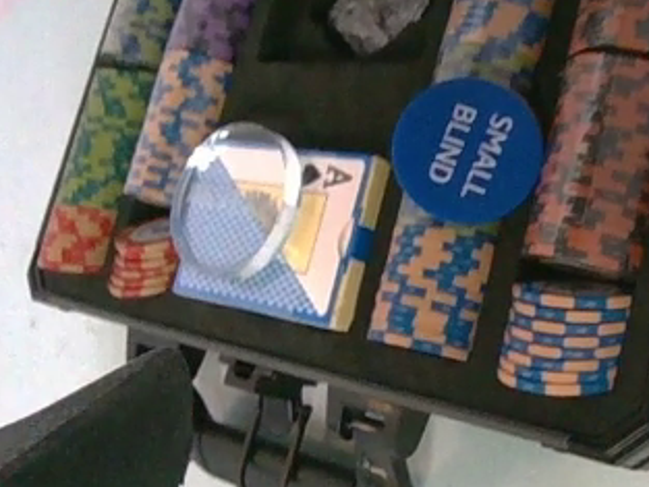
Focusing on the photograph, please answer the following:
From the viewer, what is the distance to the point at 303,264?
0.34 metres

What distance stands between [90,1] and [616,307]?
17.67 inches

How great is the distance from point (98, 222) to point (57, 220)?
0.02 metres

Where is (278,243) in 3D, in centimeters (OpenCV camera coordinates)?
(-1.6, 0.0, 34.5)

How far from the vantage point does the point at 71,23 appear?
1.989 feet

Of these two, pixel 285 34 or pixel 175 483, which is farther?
pixel 285 34

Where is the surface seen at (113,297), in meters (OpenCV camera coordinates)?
(-0.093, 0.024, 0.416)

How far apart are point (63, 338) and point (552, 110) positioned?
337 mm

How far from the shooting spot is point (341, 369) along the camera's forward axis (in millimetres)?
321

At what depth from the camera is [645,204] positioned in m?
0.26

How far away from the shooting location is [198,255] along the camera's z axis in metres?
0.37

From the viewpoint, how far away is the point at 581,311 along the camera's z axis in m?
0.26

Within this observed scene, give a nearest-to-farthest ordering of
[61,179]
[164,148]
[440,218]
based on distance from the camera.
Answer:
[440,218] < [164,148] < [61,179]

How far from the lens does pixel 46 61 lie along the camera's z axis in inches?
24.15

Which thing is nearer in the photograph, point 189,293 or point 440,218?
point 440,218

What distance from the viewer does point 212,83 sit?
0.40 meters

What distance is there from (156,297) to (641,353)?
0.711 ft

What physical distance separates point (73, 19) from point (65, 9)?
1.4 cm

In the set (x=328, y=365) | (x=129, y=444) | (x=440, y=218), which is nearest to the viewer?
(x=129, y=444)

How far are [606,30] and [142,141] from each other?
8.56 inches

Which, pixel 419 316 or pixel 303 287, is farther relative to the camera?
pixel 303 287

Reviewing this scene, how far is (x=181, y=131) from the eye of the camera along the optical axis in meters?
0.40

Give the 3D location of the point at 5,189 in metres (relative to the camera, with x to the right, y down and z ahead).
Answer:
(-0.200, -0.034, 0.603)
